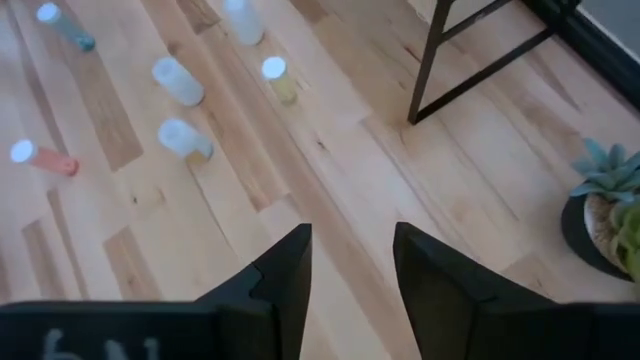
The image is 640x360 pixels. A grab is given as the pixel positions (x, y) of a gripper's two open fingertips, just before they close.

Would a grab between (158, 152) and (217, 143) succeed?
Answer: Yes

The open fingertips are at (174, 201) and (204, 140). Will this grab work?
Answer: No

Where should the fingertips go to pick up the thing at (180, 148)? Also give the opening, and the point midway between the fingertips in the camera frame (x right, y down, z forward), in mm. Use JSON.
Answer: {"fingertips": [[173, 162], [202, 125]], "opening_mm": 53, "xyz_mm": [-154, -44, 365]}

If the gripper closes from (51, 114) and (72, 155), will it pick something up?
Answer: No

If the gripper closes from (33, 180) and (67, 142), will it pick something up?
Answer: Yes

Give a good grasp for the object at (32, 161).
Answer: [[38, 178], [58, 142]]

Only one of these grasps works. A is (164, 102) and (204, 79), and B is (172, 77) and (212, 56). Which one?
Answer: A

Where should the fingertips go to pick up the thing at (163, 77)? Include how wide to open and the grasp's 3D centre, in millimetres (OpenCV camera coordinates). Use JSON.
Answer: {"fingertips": [[164, 98], [196, 69]], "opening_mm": 53, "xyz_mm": [-173, -119, 387]}

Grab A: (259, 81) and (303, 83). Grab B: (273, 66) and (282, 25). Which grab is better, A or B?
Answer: A

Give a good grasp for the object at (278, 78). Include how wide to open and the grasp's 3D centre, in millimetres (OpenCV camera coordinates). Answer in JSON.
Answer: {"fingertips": [[262, 92], [300, 75]], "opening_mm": 47, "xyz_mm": [-49, -112, 368]}

